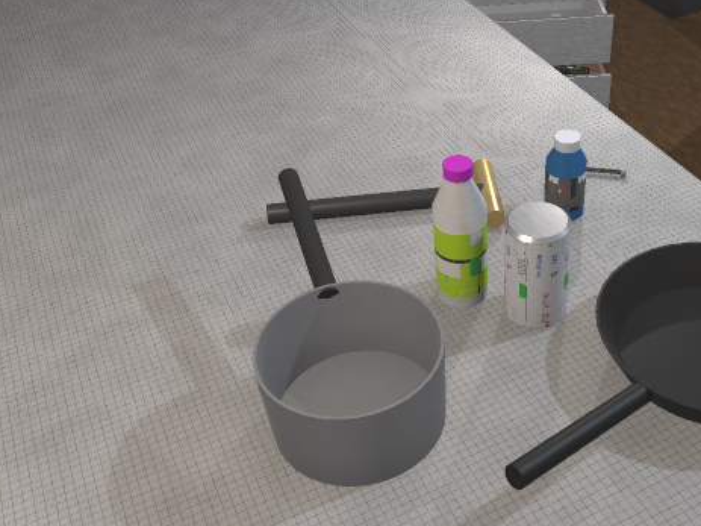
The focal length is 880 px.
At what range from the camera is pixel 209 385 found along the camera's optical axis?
0.90 m

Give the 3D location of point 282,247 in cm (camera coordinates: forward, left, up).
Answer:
(105.4, 7.9, 1.8)

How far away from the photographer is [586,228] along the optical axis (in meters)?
1.02

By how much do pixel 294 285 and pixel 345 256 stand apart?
0.07 m

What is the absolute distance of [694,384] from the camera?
81.7 cm

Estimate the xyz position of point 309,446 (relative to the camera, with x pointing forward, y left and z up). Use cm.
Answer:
(75.9, 3.4, -15.6)

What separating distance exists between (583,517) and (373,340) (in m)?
0.28

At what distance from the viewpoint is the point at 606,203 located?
3.449 feet

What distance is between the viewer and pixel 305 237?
0.89 m

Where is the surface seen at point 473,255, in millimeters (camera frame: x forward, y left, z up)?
(896, -125, 8)

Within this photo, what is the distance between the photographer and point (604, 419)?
0.74 m

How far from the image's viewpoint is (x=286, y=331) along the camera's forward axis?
848mm

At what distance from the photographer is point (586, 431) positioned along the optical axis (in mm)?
725

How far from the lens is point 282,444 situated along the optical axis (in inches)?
31.39

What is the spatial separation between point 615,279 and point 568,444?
0.24 meters
